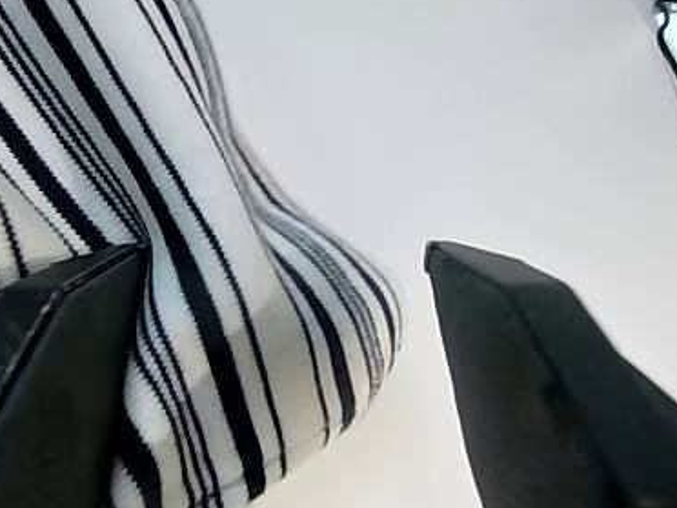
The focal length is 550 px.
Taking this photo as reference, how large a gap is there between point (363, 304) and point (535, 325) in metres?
0.063

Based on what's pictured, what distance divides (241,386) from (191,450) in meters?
0.014

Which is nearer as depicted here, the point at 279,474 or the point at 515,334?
the point at 515,334

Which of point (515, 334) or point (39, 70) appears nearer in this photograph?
point (515, 334)

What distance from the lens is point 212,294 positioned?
0.102 m

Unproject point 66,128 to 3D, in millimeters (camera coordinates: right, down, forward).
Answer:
(-51, -24, 99)

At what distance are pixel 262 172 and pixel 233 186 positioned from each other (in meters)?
0.015

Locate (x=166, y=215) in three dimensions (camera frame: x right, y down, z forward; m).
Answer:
(-0.033, -0.007, 0.103)

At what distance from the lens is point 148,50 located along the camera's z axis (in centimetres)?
11.3

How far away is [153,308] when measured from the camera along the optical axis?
0.319ft

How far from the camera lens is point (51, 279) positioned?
74 millimetres

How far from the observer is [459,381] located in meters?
0.091

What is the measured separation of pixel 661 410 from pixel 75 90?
10.5 centimetres

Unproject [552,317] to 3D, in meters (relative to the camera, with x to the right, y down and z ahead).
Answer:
(0.026, 0.008, 0.069)

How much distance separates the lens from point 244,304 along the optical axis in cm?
10.5

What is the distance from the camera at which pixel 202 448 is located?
0.095m

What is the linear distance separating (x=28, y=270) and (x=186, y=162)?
36 mm

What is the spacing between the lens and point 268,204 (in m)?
0.123

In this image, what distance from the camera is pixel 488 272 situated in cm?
8.0

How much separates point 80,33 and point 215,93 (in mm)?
31

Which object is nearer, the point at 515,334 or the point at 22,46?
the point at 515,334
